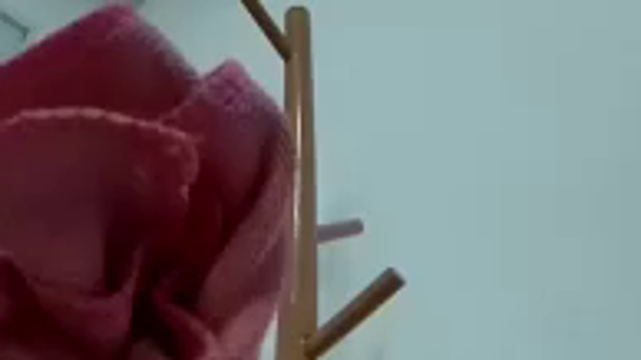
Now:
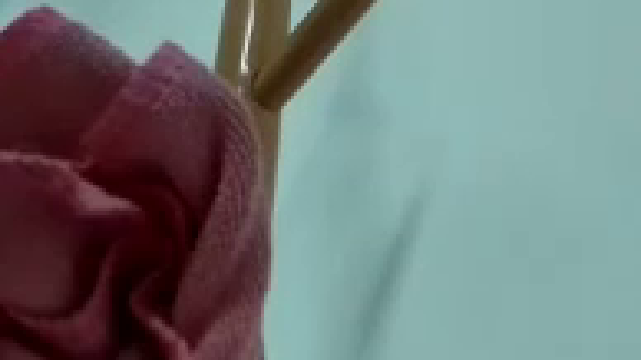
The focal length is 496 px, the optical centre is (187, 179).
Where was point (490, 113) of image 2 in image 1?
[426, 295]
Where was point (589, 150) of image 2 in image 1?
[490, 331]
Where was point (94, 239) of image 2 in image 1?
moved
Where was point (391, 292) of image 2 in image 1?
out of view
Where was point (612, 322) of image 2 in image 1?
out of view
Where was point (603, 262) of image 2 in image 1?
out of view
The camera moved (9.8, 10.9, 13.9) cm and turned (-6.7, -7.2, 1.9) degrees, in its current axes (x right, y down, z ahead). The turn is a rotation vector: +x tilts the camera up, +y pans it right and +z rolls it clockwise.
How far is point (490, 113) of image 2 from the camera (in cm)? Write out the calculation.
Same point in image 1: (426, 295)
Lens distortion: too large to triangulate
Depth by eye ≈ 34.0 cm
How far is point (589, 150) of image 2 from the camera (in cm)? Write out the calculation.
Same point in image 1: (490, 331)
Lens distortion: too large to triangulate
Depth by eye ≈ 27.0 cm
